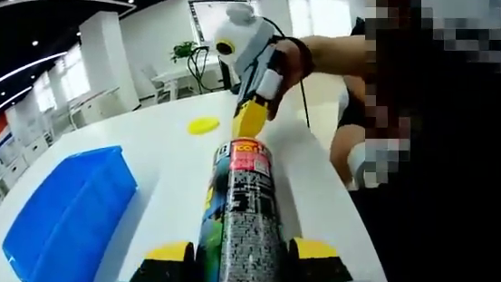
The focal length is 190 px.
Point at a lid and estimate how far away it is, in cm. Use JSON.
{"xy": [204, 124], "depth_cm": 41.7}
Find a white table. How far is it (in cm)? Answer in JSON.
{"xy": [171, 166], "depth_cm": 30.3}
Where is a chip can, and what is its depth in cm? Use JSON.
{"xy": [242, 229], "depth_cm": 10.0}
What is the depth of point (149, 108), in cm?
66.3
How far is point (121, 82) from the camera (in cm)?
347.4
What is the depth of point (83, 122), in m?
2.085
